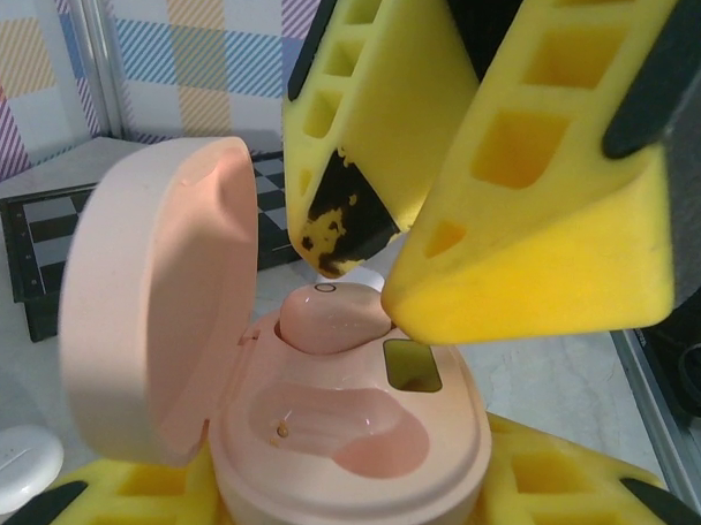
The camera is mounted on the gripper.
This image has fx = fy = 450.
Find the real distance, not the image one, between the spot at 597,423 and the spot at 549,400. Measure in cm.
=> 3.5 centimeters
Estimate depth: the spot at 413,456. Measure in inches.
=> 2.3 inches
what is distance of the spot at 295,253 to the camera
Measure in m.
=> 0.456 meters
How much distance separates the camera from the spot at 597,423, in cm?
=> 32.4 centimeters
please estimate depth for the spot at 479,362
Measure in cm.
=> 36.6 centimeters
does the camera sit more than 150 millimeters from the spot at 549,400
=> yep
